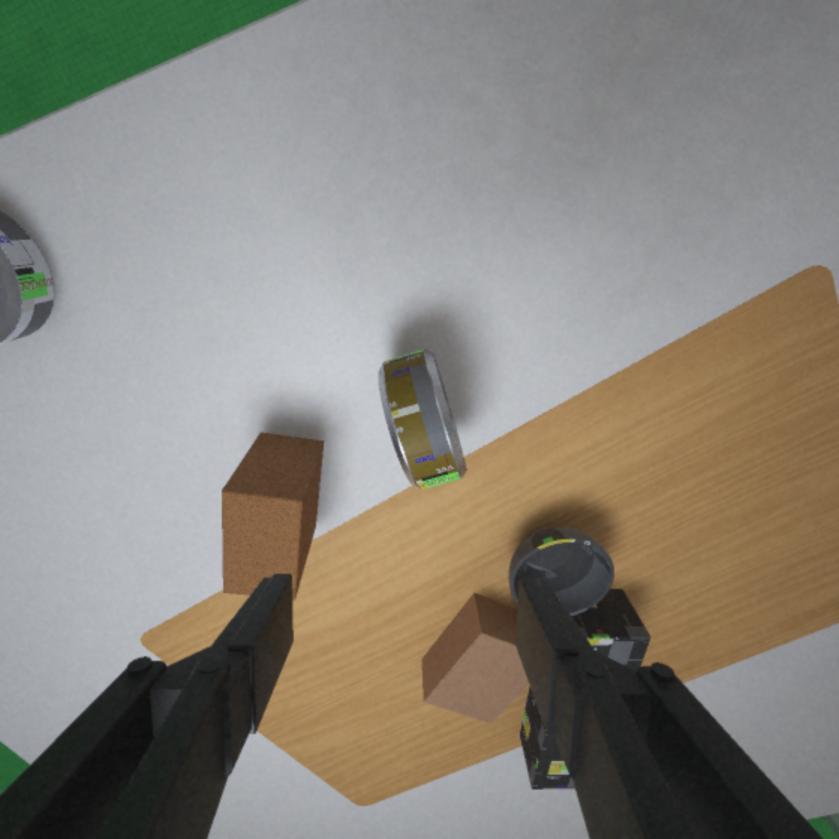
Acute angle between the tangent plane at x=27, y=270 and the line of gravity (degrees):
0
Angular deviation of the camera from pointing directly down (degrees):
25
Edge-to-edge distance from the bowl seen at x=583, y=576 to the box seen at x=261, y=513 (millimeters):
158
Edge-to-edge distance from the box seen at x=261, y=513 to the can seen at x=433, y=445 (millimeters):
63
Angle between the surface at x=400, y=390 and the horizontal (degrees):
52
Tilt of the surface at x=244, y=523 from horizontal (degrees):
0
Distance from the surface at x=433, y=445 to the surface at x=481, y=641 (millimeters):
217
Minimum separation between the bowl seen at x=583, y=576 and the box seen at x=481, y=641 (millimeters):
32
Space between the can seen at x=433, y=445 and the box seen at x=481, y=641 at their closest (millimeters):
157
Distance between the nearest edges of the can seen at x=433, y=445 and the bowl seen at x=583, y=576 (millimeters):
95
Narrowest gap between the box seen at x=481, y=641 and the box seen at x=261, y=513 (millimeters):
157
